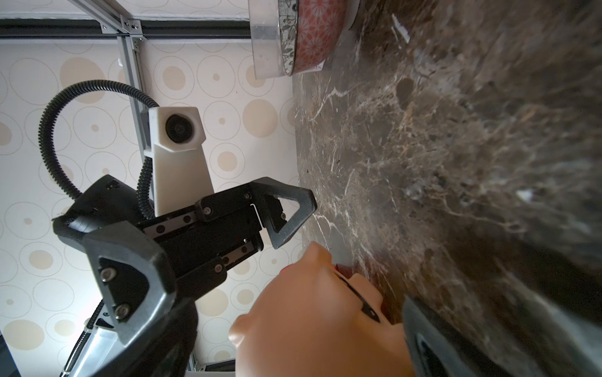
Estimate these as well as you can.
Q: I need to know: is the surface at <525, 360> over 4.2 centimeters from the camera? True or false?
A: True
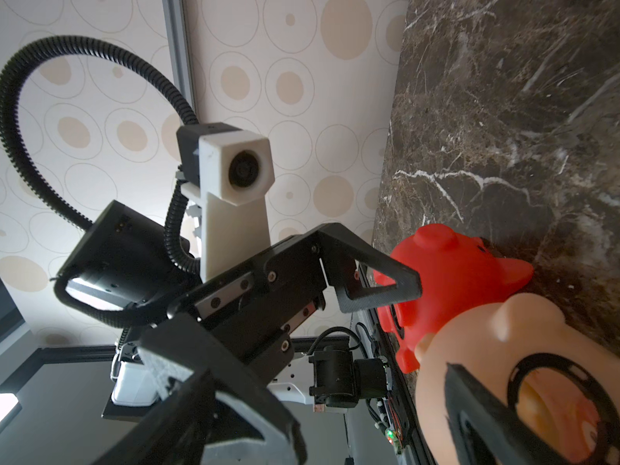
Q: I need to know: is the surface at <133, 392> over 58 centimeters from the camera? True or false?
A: False
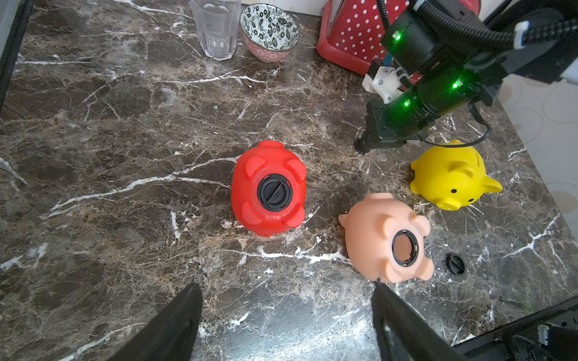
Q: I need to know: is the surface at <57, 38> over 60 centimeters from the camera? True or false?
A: False
